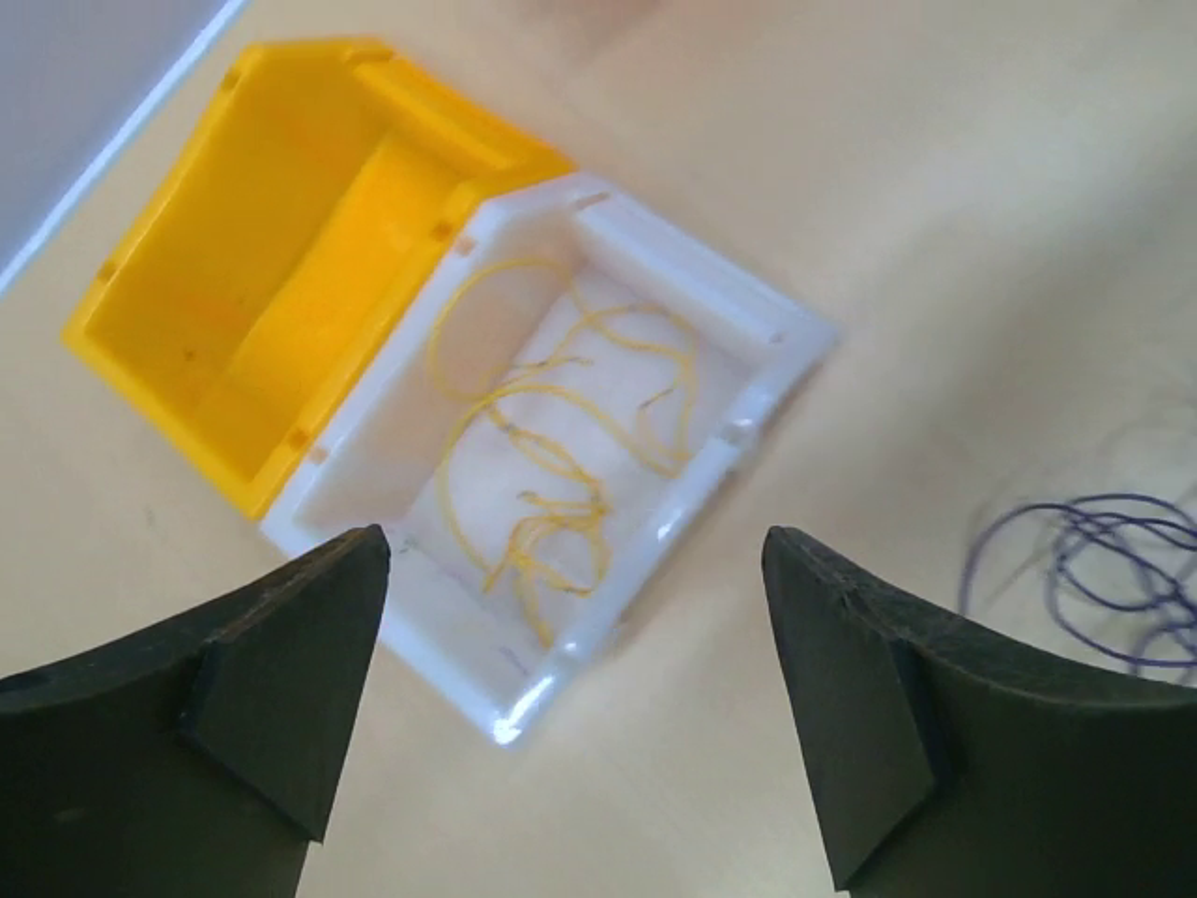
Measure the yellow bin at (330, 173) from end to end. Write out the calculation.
Actual span ~ 17.7 cm
Endpoints: (141, 409), (435, 80)
Span in the image = sqrt((435 - 141)**2 + (409 - 80)**2) = 441 px
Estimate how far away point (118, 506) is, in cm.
36.5
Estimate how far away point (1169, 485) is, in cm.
26.5
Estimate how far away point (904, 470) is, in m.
0.28
